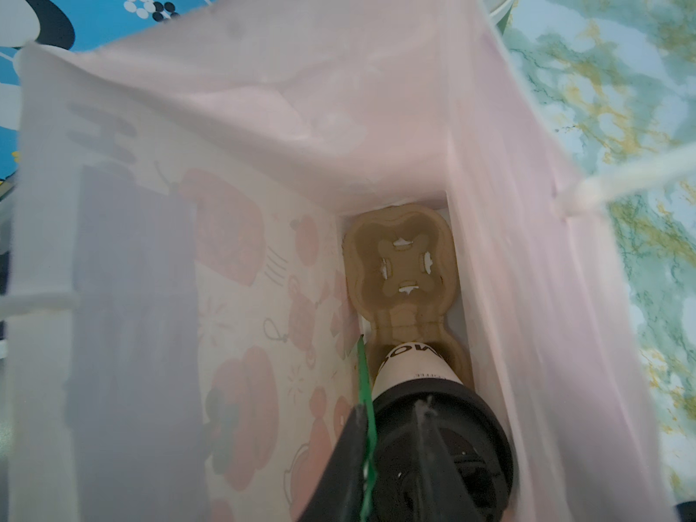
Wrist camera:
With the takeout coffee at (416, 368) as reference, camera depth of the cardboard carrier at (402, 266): farther.
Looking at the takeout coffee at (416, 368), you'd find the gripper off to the left in this shot.
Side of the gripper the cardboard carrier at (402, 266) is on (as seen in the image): right
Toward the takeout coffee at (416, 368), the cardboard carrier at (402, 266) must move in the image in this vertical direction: down.
